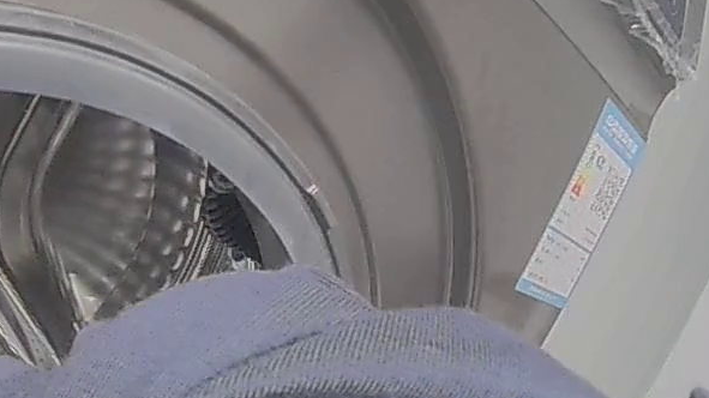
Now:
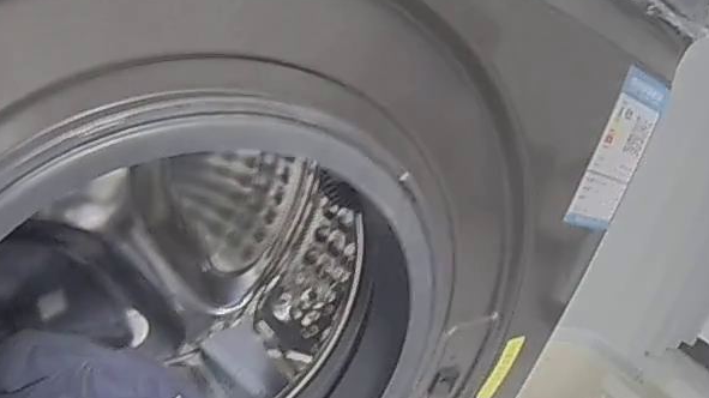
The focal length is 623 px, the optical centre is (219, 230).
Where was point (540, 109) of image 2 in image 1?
[497, 126]
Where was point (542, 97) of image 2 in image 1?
[504, 112]
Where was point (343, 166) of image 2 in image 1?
[228, 158]
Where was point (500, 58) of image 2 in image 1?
[456, 43]
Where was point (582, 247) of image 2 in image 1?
[532, 325]
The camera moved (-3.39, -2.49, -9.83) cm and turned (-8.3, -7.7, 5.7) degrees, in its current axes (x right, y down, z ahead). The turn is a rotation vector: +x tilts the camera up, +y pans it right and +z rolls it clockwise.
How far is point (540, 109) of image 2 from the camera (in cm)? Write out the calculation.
In image 1: (497, 126)
Lens distortion: too large to triangulate
Estimated depth ≈ 32.7 cm
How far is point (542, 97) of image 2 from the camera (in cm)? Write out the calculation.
In image 1: (504, 112)
Lens distortion: too large to triangulate
Estimated depth ≈ 32.2 cm
